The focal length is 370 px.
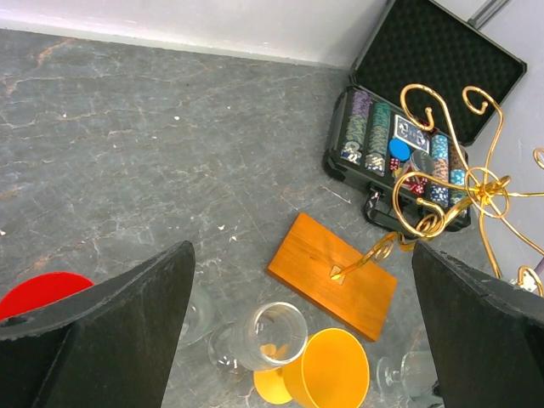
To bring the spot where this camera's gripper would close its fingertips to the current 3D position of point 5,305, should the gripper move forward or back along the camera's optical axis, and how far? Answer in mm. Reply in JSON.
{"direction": "forward", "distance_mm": 160}

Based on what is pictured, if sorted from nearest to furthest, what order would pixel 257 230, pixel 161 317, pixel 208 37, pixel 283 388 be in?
pixel 161 317 → pixel 283 388 → pixel 257 230 → pixel 208 37

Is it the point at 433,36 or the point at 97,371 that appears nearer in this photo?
the point at 97,371

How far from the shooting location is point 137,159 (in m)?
0.575

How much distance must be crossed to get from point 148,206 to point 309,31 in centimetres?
49.0

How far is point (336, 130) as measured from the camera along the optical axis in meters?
0.698

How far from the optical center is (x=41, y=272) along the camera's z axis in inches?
18.61

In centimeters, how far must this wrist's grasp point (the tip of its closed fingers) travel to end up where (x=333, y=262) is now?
46.6

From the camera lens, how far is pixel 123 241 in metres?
0.519

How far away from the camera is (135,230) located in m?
0.531

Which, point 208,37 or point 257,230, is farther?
point 208,37

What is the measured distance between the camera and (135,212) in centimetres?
54.2

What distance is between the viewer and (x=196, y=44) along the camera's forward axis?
709 mm

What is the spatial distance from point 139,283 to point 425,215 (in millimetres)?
673

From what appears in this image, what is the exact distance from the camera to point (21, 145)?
20.72 inches

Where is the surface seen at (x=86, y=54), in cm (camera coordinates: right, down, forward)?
(-29.5, -23.9, 61.8)

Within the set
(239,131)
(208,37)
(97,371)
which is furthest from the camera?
(208,37)

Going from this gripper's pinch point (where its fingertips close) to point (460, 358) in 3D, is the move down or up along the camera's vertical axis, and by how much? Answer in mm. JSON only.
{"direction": "down", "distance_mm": 25}

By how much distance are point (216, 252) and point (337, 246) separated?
202 mm

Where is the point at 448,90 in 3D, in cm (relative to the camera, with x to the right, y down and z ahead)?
(38.0, -24.5, 75.5)

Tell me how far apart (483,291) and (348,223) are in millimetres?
585

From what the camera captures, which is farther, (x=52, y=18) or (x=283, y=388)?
(x=52, y=18)

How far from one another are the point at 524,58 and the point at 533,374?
0.895 m

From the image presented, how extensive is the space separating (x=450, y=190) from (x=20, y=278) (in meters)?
0.726

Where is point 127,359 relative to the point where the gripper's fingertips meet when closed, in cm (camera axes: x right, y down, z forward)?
(-5.0, 2.0, -5.2)

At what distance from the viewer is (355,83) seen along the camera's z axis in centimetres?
74.7

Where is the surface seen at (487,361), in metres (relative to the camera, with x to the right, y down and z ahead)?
(0.052, 0.038, 0.084)
